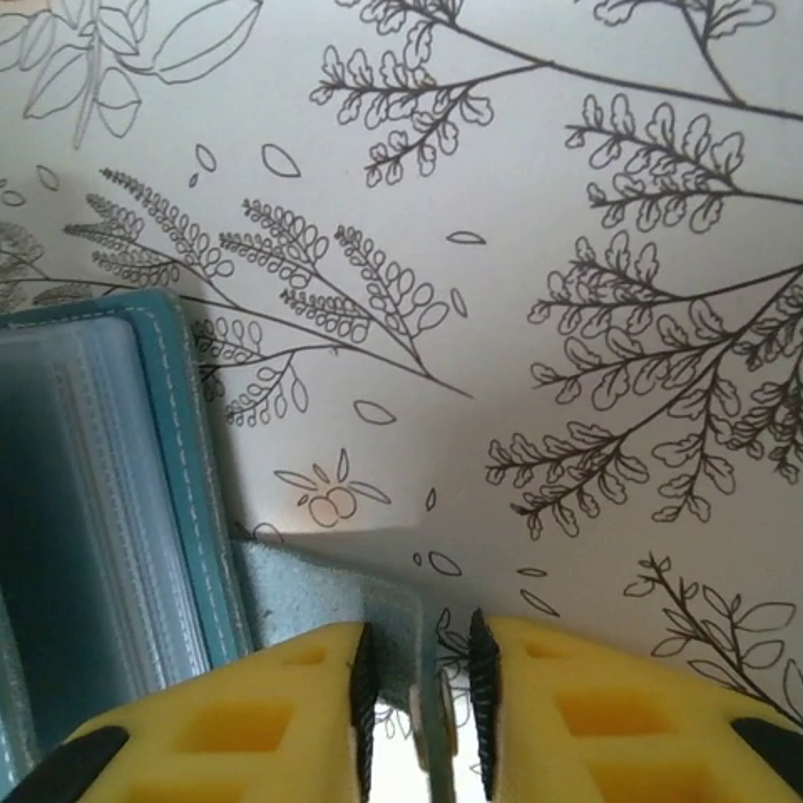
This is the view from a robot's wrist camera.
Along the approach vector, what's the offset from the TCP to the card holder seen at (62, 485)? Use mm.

Estimated 7 millimeters.

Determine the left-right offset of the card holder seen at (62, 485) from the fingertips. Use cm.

Looks like 5 centimeters to the left.

